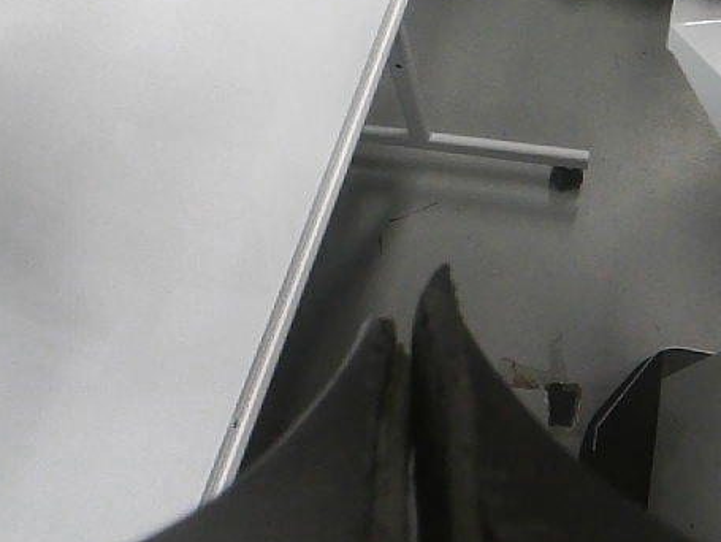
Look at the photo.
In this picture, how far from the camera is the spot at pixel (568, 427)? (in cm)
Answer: 117 cm
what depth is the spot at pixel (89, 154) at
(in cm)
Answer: 46 cm
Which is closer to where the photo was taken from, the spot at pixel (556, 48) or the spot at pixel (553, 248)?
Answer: The spot at pixel (553, 248)
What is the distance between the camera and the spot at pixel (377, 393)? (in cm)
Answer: 10 cm
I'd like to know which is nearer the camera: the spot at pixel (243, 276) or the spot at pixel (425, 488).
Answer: The spot at pixel (425, 488)
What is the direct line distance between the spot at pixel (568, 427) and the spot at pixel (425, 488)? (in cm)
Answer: 112 cm
